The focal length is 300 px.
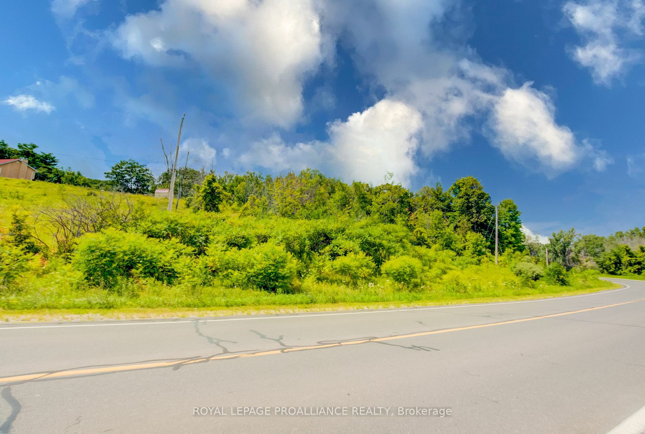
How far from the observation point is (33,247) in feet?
50.6

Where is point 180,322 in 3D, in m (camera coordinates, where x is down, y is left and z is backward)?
(3.00, 4.05, -8.43)

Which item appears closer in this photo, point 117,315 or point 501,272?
point 117,315

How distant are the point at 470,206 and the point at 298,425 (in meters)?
60.2

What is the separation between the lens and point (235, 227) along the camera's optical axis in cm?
2038

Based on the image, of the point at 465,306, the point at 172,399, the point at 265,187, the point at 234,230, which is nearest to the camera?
the point at 172,399

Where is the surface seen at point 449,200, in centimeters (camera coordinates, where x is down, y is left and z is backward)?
(-324, -2558, -5953)

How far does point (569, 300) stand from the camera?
19859mm

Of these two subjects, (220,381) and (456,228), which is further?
(456,228)

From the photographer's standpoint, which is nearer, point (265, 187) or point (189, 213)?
point (189, 213)

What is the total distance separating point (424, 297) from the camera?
1725cm

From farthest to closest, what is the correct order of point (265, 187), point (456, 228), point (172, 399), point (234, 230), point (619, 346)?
point (456, 228) > point (265, 187) > point (234, 230) > point (619, 346) > point (172, 399)

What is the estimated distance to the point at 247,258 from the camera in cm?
1538

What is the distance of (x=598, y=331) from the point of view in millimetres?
9359

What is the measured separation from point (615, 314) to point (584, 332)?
760 centimetres

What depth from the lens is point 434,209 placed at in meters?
58.1

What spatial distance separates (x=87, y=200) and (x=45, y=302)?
40.6 ft

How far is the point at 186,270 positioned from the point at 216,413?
1276cm

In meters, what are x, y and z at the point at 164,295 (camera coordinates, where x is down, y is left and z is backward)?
(3.21, 6.47, -12.12)

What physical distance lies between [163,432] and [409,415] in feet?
8.86

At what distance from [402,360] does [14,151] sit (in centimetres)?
9407

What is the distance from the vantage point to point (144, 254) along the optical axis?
46.5ft

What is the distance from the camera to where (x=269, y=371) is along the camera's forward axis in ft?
15.4
